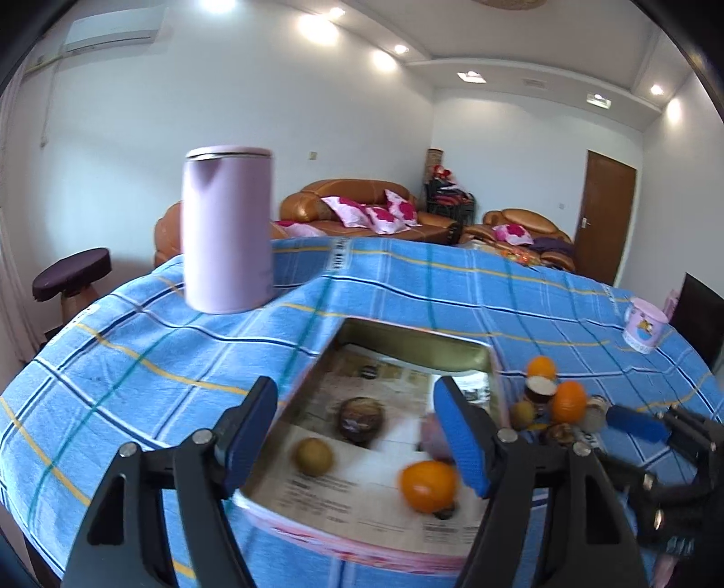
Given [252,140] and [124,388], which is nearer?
[124,388]

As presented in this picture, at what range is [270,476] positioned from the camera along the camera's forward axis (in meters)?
0.156

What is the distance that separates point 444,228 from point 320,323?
3.188 m

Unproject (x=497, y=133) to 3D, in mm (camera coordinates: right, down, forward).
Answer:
(2224, -2728, 3230)

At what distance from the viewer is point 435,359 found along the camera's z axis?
26.7cm

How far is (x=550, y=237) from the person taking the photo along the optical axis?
9.353ft

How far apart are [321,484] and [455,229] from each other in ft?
12.154

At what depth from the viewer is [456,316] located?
380mm

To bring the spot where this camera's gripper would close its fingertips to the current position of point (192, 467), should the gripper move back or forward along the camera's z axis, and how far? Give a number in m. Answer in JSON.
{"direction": "back", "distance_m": 0.072}

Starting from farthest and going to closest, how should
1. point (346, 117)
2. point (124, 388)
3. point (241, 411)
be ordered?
point (346, 117) → point (124, 388) → point (241, 411)

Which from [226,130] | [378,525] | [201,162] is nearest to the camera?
[378,525]

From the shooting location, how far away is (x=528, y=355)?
0.994 ft

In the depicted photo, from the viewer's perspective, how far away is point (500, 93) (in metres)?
2.908

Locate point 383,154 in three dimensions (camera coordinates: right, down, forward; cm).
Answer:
(38.6, -203.1, 322.4)

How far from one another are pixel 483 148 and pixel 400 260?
14.197 feet

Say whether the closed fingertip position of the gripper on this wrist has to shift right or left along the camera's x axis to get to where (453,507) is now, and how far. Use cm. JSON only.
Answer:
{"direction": "right", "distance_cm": 6.7}

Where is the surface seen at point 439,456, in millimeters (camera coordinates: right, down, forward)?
(56, 97, 158)

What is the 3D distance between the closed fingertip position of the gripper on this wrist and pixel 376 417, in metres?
0.078

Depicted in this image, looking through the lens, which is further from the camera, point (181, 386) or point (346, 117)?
point (346, 117)

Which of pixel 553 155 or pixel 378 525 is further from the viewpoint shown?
pixel 553 155

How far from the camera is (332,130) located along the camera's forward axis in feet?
8.233

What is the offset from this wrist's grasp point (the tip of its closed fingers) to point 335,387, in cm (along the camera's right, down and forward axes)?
(-1.7, 3.6, 11.2)

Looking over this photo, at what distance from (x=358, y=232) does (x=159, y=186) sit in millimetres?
1617

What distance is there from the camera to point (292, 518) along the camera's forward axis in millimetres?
131

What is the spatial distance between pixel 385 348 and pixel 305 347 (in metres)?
0.084

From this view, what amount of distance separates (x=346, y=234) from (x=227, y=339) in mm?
1841

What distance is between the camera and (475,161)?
360.8 cm
